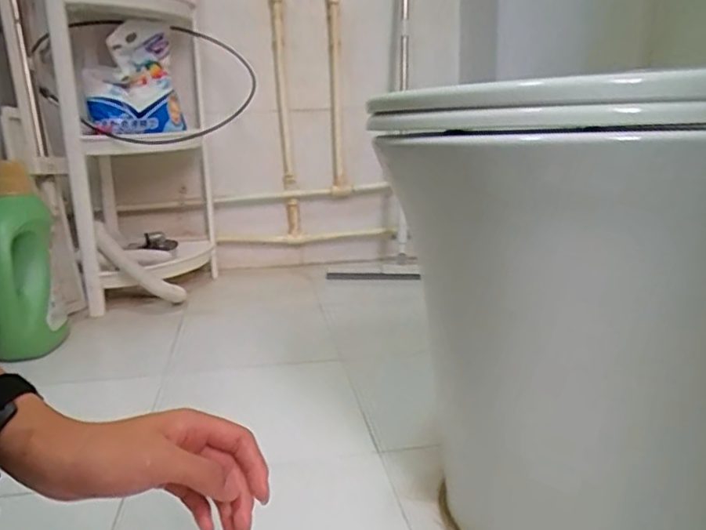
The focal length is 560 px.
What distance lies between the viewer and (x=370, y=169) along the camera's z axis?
1.604 m

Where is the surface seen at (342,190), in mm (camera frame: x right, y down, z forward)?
(-29, -211, 1608)

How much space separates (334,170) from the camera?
1608mm

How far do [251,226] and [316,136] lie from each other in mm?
321

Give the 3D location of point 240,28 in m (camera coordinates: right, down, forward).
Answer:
(-0.307, -0.648, 1.549)

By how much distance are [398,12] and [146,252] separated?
36.06 inches

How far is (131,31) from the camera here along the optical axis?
1352mm

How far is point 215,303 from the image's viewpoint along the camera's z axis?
141.1 cm

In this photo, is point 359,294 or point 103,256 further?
point 359,294

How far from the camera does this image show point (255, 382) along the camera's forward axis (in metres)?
1.067

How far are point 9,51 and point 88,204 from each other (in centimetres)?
38.0

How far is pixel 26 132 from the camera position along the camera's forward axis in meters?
1.257

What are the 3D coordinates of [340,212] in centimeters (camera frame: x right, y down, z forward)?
(-3.8, -15.9, 171.9)

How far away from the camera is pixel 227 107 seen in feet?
5.165

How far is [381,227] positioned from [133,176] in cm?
72.0

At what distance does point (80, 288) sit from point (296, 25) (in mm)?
944

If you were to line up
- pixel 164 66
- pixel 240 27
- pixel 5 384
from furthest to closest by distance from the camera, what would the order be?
pixel 240 27
pixel 164 66
pixel 5 384

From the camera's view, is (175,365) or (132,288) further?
(132,288)

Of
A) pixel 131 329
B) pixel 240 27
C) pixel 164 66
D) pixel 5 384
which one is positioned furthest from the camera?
pixel 240 27

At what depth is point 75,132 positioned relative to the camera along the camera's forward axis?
1.195m

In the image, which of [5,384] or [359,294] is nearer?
[5,384]

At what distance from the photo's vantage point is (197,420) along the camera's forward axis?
0.409m

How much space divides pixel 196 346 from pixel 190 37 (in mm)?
837
